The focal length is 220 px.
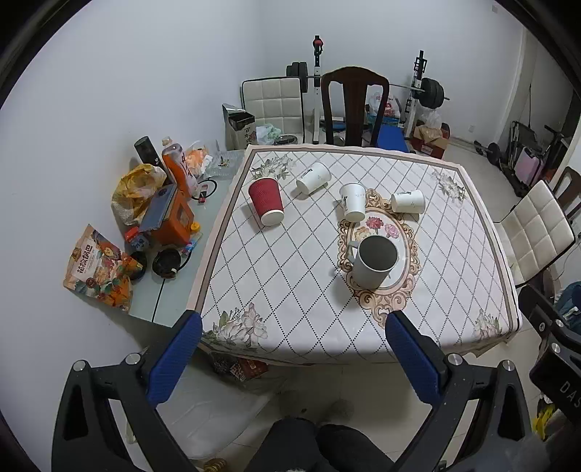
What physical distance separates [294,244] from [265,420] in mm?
917

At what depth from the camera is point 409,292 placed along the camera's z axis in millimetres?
470

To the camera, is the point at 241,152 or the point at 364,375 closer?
the point at 241,152

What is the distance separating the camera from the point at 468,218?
57.4 cm

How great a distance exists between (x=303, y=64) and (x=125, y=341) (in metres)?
2.332

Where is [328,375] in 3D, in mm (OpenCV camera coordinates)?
(181, 656, 988)

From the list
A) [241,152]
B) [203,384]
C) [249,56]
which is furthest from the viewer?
[249,56]

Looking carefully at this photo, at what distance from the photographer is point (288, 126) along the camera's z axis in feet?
4.670

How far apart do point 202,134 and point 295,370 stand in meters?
1.262

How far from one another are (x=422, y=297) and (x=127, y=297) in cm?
76.3

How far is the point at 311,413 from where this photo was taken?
86.4 centimetres

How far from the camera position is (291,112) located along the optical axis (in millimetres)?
1348

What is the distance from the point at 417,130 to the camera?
186.5 centimetres

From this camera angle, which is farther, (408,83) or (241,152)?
(408,83)

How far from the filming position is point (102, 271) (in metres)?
0.409

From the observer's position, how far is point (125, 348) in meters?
0.510

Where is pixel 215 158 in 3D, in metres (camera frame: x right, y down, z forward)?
(-0.292, -0.330, 0.764)

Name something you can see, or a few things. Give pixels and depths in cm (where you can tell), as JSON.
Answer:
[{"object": "printed snack bag", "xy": [98, 269]}, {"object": "orange box", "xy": [173, 222], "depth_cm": 51.9}]
